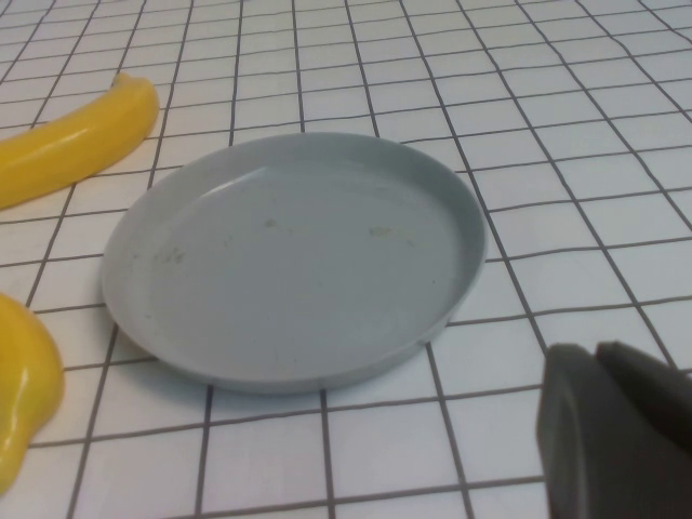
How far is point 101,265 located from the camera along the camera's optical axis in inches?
13.46

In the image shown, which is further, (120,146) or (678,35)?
(678,35)

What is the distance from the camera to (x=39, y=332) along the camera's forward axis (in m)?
0.279

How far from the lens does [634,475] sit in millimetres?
76

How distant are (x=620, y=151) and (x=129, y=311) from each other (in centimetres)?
28.9

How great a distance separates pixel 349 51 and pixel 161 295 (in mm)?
282

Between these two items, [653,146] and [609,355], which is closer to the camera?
[609,355]

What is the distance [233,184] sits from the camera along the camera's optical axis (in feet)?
1.253

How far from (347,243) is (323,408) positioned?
10.0 cm

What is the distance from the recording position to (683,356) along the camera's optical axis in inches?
10.76

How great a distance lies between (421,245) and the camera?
331 mm

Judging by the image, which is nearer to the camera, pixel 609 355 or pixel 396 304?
pixel 609 355

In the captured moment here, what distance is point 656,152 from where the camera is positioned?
0.382m

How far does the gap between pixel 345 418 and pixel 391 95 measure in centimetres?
26.6

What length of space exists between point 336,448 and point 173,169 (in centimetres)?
22.5

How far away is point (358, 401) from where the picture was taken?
0.874 feet

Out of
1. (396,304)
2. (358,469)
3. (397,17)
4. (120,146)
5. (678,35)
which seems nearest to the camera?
(358,469)

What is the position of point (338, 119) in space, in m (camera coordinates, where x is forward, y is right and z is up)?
(0.435, 0.002, 0.099)

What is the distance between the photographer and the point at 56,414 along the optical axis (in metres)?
0.273

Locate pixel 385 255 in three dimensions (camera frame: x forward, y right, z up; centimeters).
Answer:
(32.8, 2.5, 0.6)

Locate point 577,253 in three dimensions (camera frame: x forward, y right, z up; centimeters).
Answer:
(32.3, 11.9, 0.7)

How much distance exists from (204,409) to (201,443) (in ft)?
0.053

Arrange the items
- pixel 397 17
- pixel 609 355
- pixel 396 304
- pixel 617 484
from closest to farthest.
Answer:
pixel 617 484 → pixel 609 355 → pixel 396 304 → pixel 397 17
